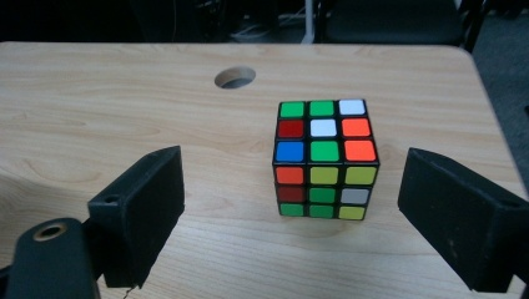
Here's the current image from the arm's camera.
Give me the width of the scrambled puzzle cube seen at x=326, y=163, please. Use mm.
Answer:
54 millimetres
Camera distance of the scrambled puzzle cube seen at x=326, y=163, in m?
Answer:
0.14 metres
